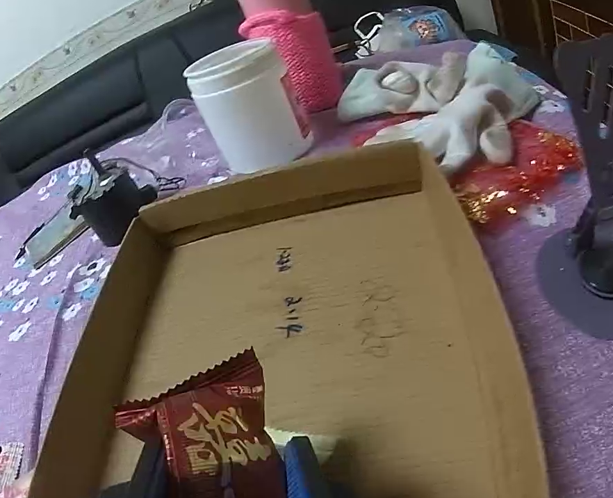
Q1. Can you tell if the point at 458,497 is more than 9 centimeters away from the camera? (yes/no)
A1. Yes.

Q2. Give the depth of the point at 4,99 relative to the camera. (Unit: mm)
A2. About 1420 millimeters.

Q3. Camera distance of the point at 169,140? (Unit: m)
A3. About 0.514 meters.

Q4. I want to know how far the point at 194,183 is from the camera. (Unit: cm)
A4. About 39.4 centimeters.

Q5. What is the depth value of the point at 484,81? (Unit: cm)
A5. About 30.1 centimeters.

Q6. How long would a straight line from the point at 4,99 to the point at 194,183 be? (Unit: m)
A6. About 1.653 meters.

